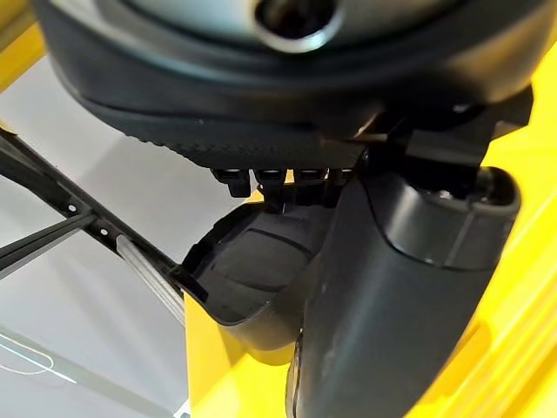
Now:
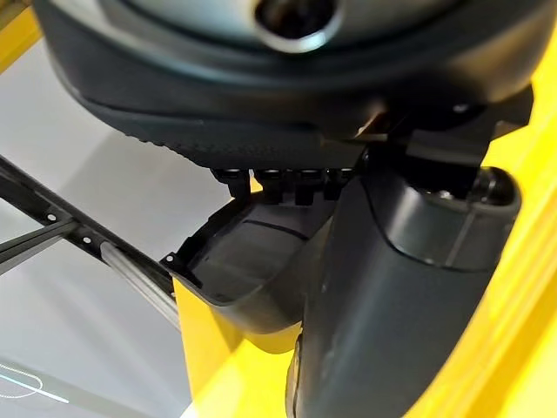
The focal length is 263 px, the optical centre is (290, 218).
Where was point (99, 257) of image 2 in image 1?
[114, 250]
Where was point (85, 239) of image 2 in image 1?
[103, 231]
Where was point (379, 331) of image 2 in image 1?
on the gripper
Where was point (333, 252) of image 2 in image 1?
on the gripper
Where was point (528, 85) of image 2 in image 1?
on the gripper
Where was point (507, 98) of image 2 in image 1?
on the gripper
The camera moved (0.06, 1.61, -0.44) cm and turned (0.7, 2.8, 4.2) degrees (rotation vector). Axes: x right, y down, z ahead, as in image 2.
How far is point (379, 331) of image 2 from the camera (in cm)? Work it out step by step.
In image 1: it moves with the camera, so can't triangulate
Depth ≈ 6.2 cm
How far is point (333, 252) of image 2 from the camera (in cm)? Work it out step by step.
In image 1: it moves with the camera, so can't triangulate
Depth ≈ 7.1 cm
